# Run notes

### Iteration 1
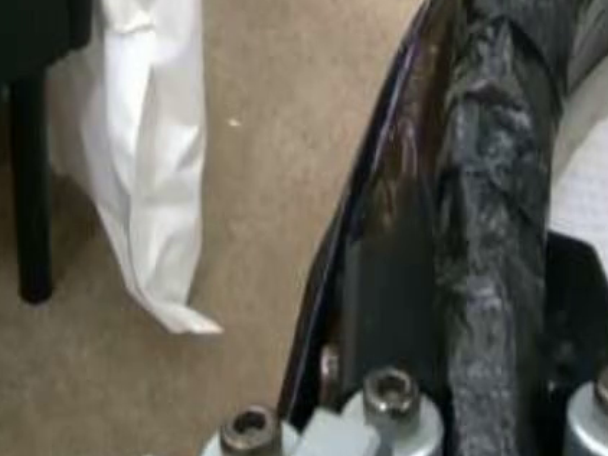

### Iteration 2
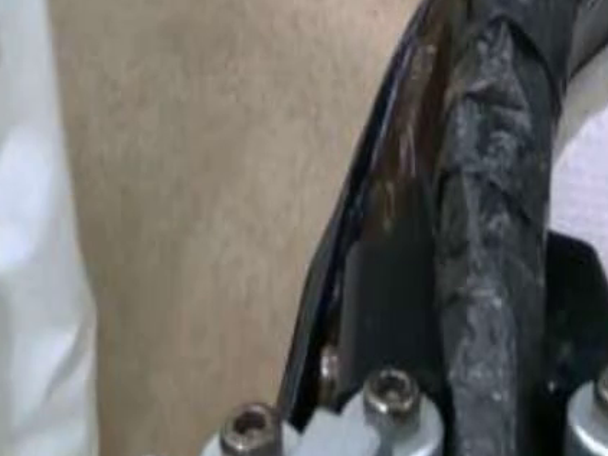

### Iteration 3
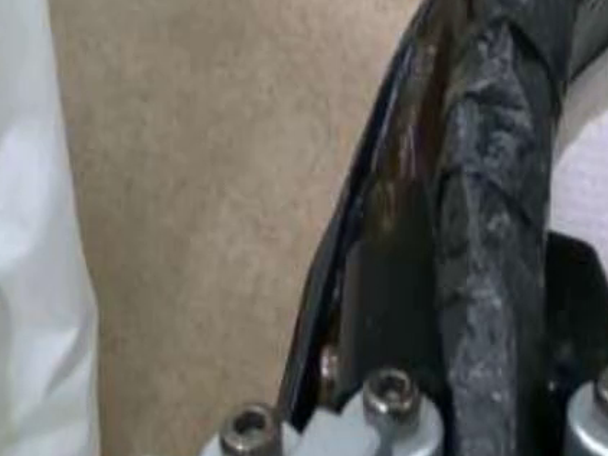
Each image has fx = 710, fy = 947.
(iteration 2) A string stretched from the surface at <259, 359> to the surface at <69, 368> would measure 195 millimetres.
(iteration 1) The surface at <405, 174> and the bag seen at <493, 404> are 40 millimetres apart.
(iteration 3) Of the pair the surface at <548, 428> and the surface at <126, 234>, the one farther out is the surface at <126, 234>.
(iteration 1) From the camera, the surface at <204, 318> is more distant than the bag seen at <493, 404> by 541 millimetres.
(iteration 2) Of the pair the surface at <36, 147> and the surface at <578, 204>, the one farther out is the surface at <36, 147>.
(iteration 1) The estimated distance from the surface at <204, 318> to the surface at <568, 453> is 556 millimetres.
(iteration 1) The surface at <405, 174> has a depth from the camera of 121 millimetres.
